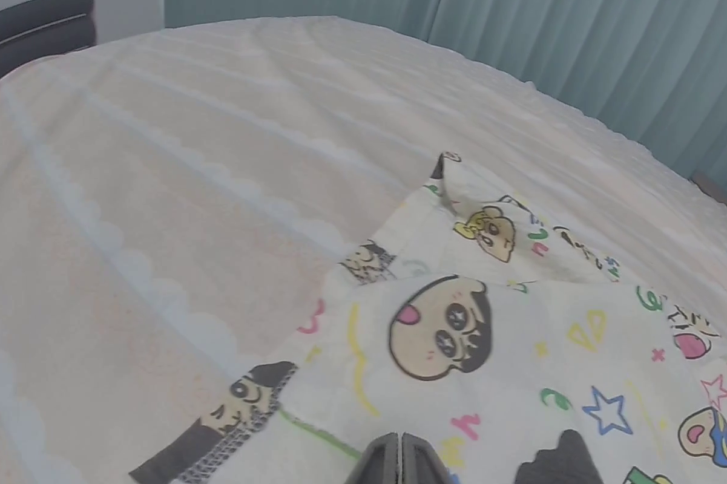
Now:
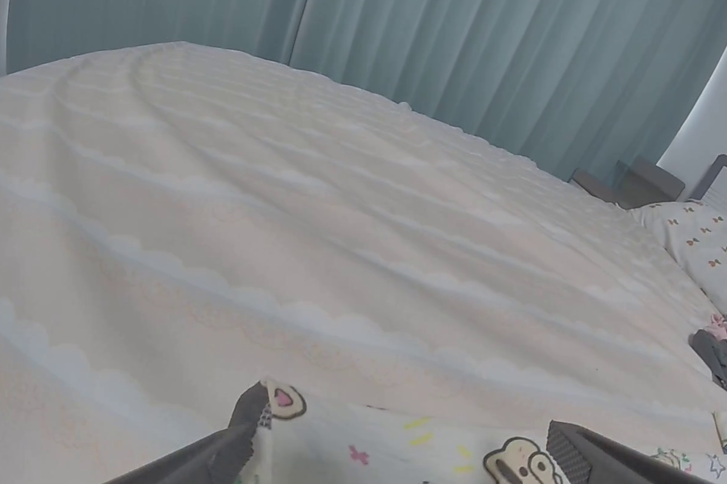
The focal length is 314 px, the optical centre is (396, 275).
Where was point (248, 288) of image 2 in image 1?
[420, 144]
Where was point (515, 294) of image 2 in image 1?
[595, 202]
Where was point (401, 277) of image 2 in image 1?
[512, 167]
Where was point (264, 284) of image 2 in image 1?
[429, 145]
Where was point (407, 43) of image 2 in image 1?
[535, 28]
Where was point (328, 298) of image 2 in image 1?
[465, 160]
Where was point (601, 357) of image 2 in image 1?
[659, 261]
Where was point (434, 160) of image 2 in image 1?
[549, 122]
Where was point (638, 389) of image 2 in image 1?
[689, 293]
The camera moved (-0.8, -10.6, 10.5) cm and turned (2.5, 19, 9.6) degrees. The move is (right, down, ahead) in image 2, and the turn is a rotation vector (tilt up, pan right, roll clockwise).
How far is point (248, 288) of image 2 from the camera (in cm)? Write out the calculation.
Match in image 1: (420, 144)
Lens distortion: too large to triangulate
Depth ≈ 15.6 cm
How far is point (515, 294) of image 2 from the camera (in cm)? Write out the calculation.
Match in image 1: (595, 202)
Lens distortion: too large to triangulate
Depth ≈ 25.1 cm
